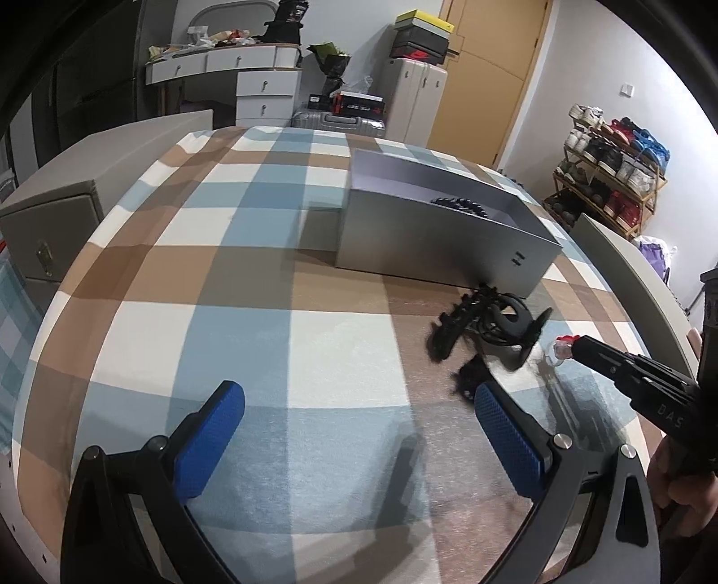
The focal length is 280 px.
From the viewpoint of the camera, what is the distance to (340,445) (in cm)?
12.0

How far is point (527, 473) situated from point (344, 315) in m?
0.14

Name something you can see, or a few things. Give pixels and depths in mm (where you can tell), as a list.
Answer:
- grey cabinet [49,225]
- white panel [637,265]
- grey box [430,238]: 184 mm
- shoe rack [610,180]

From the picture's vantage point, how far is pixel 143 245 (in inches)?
7.09

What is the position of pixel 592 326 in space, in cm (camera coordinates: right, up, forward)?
(26.5, -2.2, 23.1)

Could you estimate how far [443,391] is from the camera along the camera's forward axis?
15.2 cm

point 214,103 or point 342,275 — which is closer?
point 342,275

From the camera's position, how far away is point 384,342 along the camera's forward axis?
167 mm

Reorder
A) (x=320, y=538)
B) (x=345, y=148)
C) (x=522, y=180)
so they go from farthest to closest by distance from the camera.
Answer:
1. (x=522, y=180)
2. (x=345, y=148)
3. (x=320, y=538)

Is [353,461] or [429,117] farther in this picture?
[429,117]

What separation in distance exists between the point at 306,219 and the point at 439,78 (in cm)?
158.5

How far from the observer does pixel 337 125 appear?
1157 millimetres

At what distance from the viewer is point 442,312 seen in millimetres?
180

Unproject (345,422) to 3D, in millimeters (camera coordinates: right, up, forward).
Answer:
(-7, -57, 129)

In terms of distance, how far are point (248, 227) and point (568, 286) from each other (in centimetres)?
36.6

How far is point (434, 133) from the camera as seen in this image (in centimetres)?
185.7

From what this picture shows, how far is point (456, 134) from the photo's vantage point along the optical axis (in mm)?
1863

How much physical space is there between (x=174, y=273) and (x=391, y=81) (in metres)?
1.71
